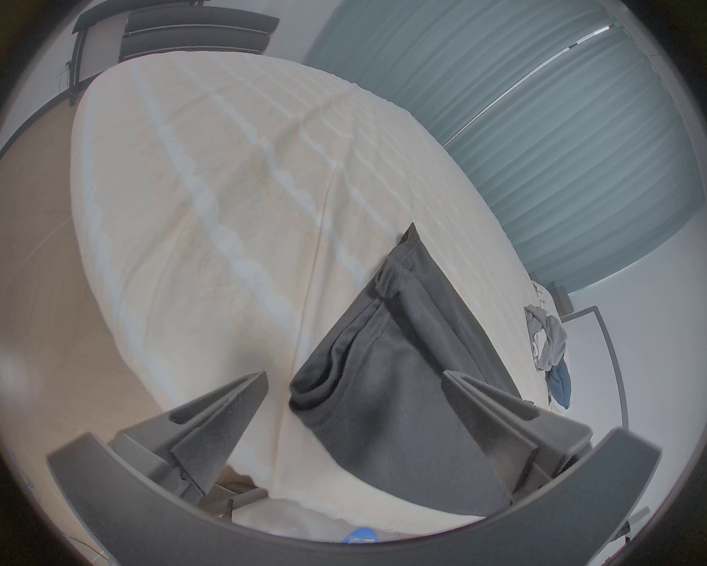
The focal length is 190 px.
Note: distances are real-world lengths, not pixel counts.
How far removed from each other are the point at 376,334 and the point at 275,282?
0.256 feet

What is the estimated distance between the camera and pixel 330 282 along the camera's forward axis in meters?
0.137

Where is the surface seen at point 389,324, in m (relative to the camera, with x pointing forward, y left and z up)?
(0.147, -0.030, -0.033)

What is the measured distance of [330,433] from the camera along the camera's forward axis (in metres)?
0.095

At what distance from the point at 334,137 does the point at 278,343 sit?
27.0 centimetres

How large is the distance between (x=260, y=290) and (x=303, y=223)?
0.215 feet

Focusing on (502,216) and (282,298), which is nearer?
(282,298)

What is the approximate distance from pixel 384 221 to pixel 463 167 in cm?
151.6

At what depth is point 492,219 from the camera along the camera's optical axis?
791mm

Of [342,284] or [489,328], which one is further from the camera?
[489,328]

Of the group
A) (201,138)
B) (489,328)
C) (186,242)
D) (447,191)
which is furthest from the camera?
(447,191)

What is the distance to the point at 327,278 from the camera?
5.39 inches

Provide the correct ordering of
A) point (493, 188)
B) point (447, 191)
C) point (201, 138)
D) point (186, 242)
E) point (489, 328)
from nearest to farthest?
point (186, 242) → point (201, 138) → point (489, 328) → point (447, 191) → point (493, 188)

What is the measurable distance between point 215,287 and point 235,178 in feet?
0.288

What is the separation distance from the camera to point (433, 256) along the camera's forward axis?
24.3 centimetres

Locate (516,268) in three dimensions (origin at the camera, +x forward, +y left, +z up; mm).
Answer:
(738, -791, 71)

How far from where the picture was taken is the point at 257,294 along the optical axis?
0.341 feet

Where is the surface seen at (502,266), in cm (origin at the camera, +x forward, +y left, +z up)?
(51.4, -48.2, 5.4)

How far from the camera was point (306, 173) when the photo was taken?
0.169 m

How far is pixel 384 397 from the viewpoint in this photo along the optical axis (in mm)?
118

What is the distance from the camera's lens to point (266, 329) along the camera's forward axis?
0.099 m

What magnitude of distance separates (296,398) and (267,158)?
189 mm
